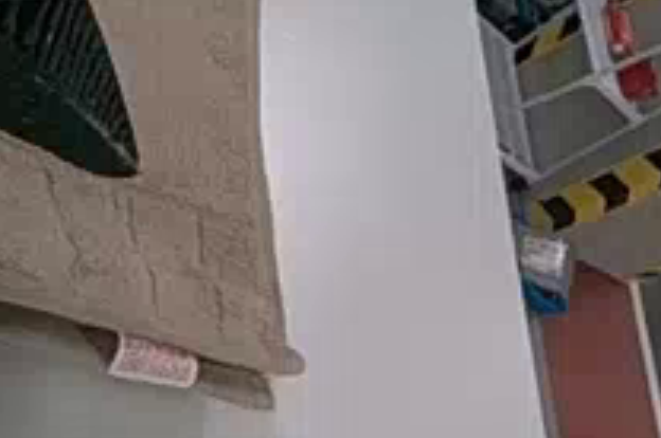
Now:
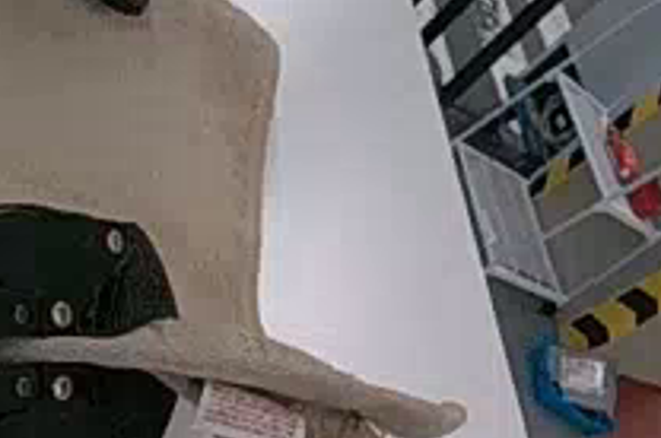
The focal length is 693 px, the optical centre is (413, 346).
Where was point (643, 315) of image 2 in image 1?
[612, 202]
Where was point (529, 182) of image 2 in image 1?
[515, 46]
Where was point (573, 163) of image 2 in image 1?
[566, 31]
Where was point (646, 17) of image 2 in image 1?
out of view
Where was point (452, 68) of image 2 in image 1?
out of view
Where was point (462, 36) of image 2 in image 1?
out of view
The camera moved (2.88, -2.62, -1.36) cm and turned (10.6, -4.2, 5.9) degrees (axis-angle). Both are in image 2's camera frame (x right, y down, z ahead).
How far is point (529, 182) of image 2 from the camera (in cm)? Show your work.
Same point in image 1: (515, 46)
Lens distortion: small
With the camera's turn undone = (515, 46) rotated by (-10.6, 4.2, -5.9) degrees = (536, 175)
Shift in x = 536 - 529 = 7 px, too small to triangulate
Depth ≈ 261.4 cm
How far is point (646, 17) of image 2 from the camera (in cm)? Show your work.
Same point in image 1: out of view, so can't triangulate
Depth ≈ 243.3 cm
